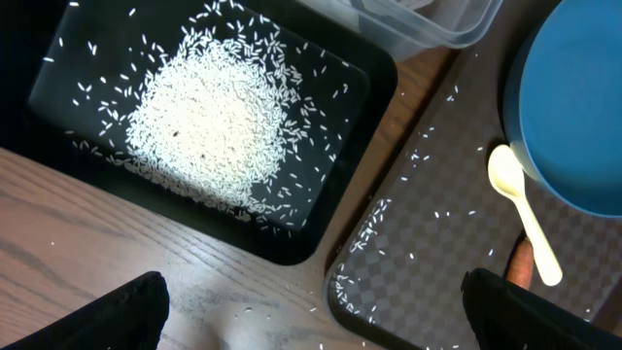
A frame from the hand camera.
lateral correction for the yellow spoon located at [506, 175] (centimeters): right by 18.1
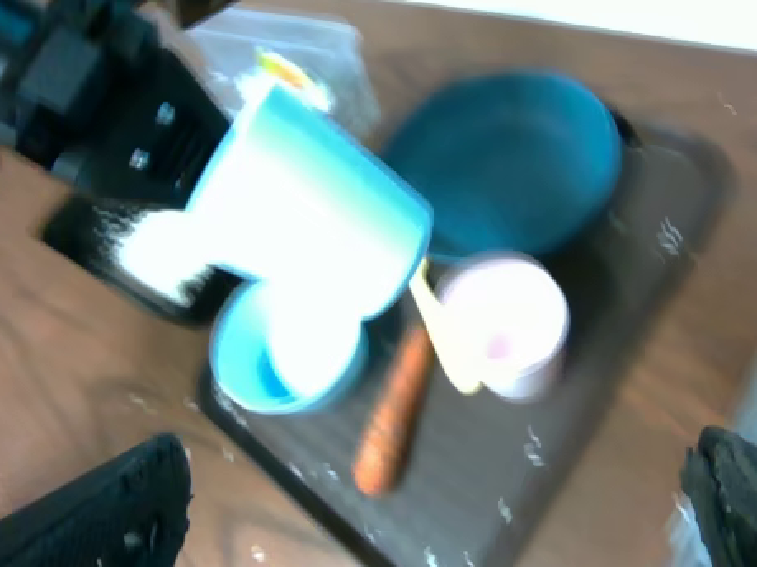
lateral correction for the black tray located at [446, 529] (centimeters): right by 1.0
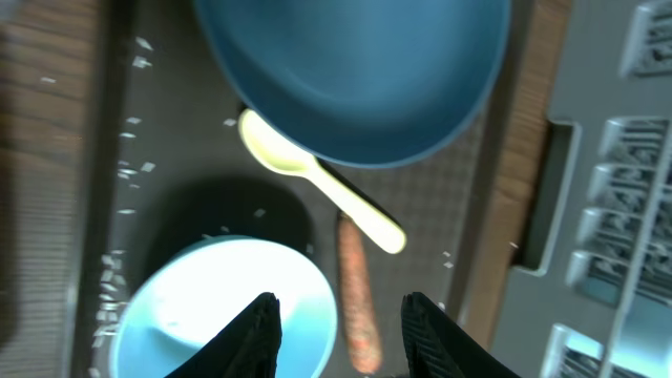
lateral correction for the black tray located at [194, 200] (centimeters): left by 8.8
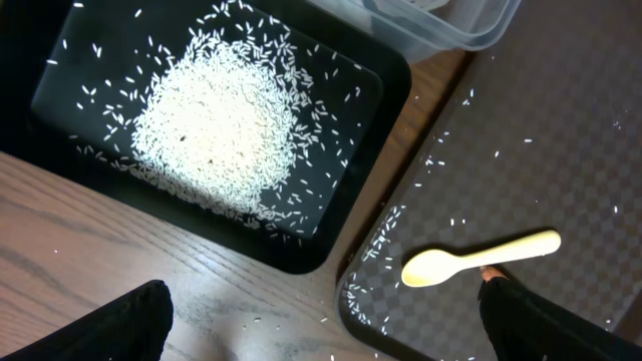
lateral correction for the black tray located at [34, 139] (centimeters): left by 22.3
